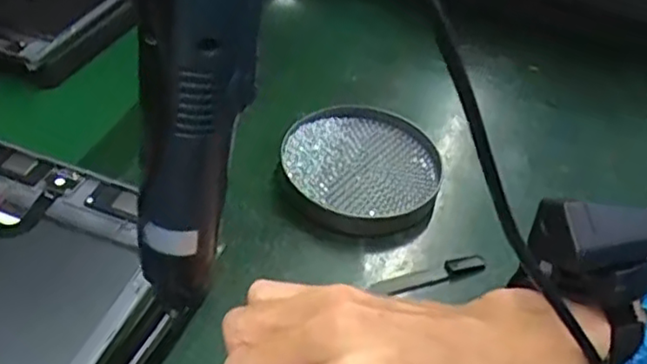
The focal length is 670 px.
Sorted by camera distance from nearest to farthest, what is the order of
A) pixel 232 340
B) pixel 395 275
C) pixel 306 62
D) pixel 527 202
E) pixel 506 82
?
pixel 232 340
pixel 395 275
pixel 527 202
pixel 506 82
pixel 306 62

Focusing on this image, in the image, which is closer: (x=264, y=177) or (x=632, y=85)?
(x=264, y=177)

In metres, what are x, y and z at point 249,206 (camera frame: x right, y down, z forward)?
(-0.051, 0.017, 0.456)

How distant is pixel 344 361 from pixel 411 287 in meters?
0.174

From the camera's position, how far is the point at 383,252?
0.438 meters

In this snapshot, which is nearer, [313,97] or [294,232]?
[294,232]

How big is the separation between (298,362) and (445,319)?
2.66 inches

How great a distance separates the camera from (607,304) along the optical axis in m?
0.298

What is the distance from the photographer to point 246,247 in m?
0.433

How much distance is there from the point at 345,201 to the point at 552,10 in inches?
12.55

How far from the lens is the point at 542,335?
0.295 metres

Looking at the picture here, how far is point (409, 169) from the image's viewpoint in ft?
1.586

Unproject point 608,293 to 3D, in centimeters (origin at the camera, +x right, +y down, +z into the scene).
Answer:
(12.6, 4.9, 29.5)

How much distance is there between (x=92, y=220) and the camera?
14.38 inches

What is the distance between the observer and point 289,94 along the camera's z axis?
720 mm

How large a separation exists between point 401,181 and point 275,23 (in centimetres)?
28.9

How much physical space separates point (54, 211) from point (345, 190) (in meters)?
0.191

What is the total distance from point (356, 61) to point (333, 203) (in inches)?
9.90

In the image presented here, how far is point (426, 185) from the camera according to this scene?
0.472m

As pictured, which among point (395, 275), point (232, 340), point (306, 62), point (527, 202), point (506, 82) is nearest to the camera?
point (232, 340)

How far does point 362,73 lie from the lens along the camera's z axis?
0.657 metres

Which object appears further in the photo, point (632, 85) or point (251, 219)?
point (632, 85)

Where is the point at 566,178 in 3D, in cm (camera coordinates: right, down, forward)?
(18.0, -0.2, 49.3)
